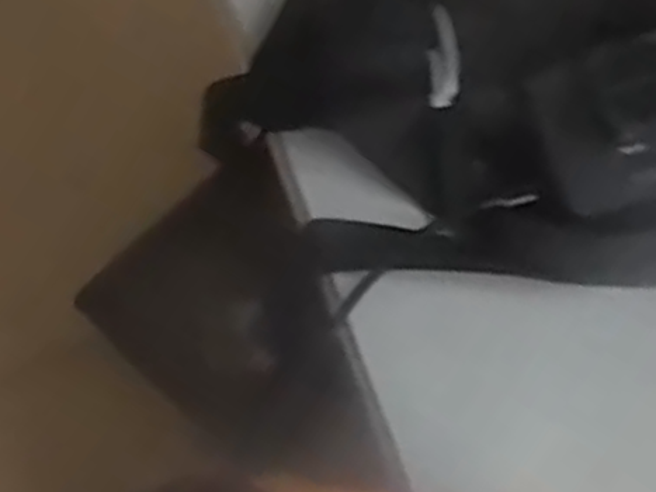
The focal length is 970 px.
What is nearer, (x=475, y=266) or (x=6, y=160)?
(x=475, y=266)

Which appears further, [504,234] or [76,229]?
[76,229]

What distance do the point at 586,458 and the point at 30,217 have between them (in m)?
1.81

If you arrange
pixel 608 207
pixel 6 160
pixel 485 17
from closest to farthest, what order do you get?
pixel 608 207 → pixel 485 17 → pixel 6 160

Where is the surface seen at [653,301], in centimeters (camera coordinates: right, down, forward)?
(15.0, 2.6, 45.8)

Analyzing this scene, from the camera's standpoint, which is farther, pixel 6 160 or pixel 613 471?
pixel 6 160

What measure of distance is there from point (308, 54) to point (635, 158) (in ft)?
0.53

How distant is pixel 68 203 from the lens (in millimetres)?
2116

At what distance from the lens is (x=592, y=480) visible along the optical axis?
461 millimetres

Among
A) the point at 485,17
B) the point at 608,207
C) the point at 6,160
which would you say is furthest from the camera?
the point at 6,160

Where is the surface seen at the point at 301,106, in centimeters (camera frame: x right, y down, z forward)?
(-1.3, -6.7, 47.1)

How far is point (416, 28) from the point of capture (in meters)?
0.47

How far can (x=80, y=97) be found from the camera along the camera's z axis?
212.3 centimetres

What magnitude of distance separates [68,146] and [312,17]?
1.73 metres

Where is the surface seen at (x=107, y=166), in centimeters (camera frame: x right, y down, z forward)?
(-49.4, -17.7, 215.6)

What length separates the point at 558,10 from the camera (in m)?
0.47

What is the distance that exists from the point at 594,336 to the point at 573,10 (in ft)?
0.50

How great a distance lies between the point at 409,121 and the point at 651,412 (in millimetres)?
175

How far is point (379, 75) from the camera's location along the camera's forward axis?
0.47 meters

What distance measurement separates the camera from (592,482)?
461 mm

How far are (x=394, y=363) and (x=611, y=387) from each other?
0.332 ft

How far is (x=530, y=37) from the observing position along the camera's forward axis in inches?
18.50

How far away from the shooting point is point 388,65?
1.539 feet
